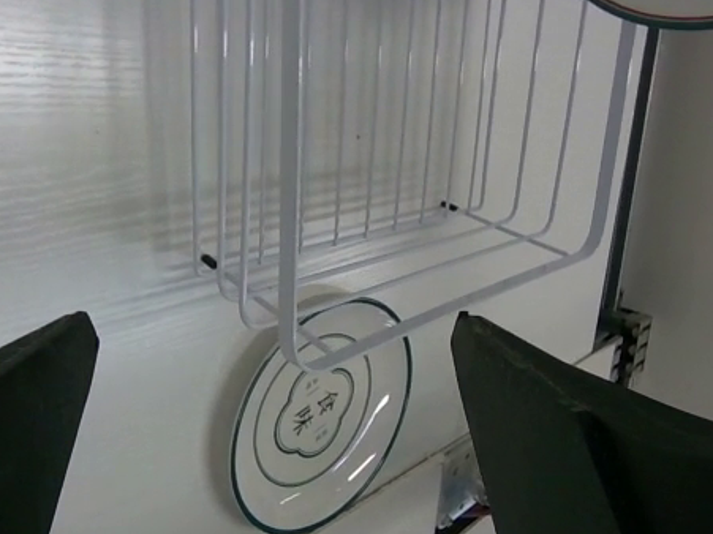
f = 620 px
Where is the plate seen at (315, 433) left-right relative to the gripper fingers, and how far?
Roughly 0.020 m to the right for the plate seen at (315, 433).
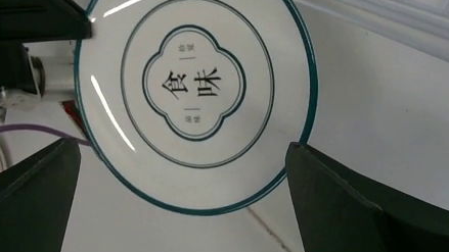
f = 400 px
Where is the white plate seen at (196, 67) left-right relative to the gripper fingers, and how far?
Roughly 0.010 m to the right for the white plate seen at (196, 67).
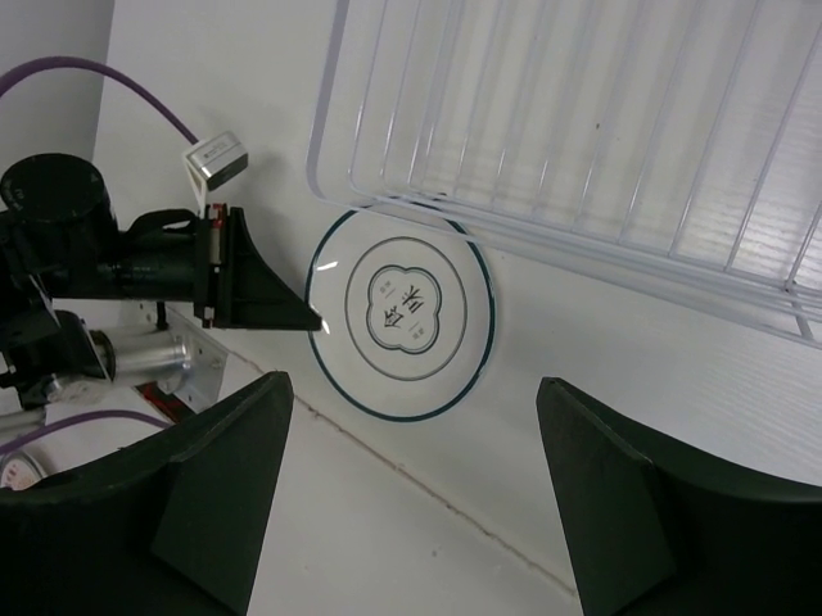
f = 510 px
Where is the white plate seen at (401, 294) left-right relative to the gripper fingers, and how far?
Roughly 0.011 m to the left for the white plate seen at (401, 294).
